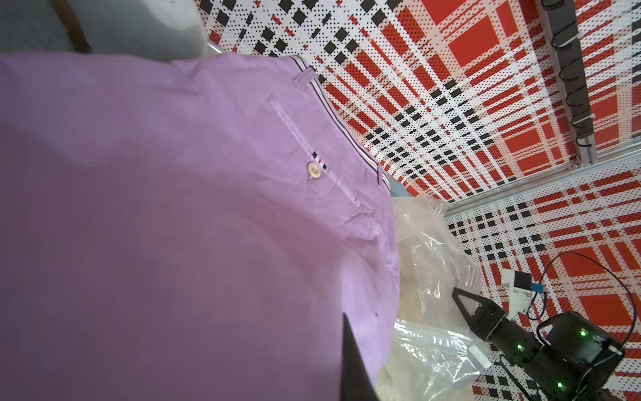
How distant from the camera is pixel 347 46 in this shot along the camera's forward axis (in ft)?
1.547

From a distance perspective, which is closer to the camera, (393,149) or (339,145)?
(339,145)

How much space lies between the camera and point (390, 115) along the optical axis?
613 millimetres

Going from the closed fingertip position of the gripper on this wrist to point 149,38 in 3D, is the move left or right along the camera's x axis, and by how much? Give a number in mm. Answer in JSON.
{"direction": "left", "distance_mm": 201}

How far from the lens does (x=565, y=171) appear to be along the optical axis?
0.704 metres

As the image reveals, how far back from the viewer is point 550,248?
692mm

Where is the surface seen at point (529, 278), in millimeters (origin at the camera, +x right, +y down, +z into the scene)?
(395, 144, 431)

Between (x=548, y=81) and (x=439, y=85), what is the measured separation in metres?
0.229

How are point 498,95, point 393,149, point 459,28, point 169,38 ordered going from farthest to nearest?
point 393,149
point 498,95
point 459,28
point 169,38

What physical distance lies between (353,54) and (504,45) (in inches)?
11.73

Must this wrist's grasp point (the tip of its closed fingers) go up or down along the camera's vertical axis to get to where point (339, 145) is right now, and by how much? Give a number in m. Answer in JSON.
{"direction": "up", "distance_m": 0.110}

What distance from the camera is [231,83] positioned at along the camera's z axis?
0.559 ft

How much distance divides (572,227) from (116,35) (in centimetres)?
108.7

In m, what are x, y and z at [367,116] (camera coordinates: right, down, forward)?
(0.121, -0.211, 0.624)

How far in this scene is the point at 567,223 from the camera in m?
0.683

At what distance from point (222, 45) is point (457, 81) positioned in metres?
0.527

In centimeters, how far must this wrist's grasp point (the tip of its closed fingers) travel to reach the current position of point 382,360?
10.9

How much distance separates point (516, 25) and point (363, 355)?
0.581m

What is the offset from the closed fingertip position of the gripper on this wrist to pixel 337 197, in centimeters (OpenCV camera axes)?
(1.4, -5.1, 14.3)

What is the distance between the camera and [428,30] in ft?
1.425

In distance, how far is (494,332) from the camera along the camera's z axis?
0.417 meters

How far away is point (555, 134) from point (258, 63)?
2.662ft

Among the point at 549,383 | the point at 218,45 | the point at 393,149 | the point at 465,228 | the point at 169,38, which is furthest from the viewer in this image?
the point at 465,228

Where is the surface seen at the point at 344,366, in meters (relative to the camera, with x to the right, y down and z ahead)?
(0.006, 0.046, 0.066)

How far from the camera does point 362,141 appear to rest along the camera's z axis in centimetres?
70.4

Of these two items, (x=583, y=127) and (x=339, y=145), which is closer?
(x=339, y=145)

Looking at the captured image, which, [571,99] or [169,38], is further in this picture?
[571,99]
